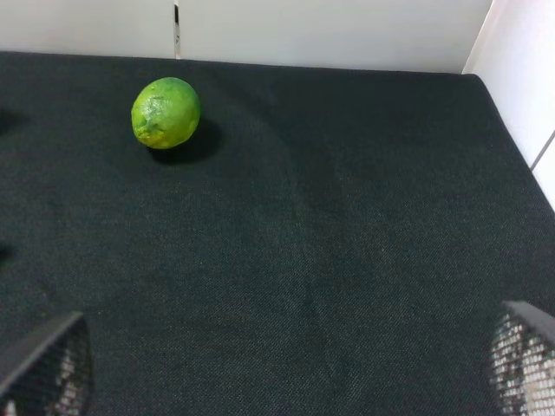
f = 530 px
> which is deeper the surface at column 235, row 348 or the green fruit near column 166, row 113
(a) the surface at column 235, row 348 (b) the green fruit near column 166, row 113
(b)
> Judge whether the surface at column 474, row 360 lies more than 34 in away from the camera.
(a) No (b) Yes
(a)
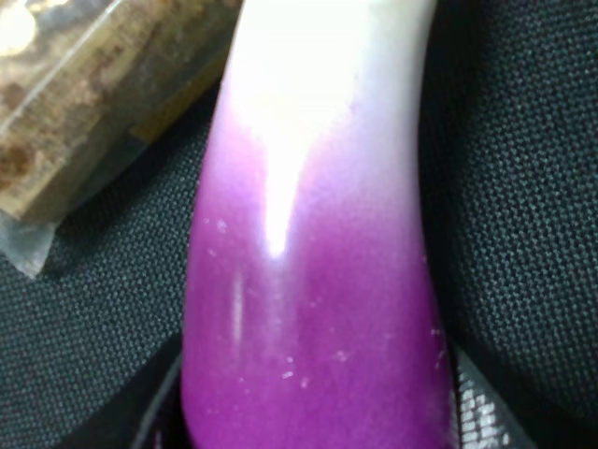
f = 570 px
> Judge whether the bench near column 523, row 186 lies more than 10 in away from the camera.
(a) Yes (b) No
(b)
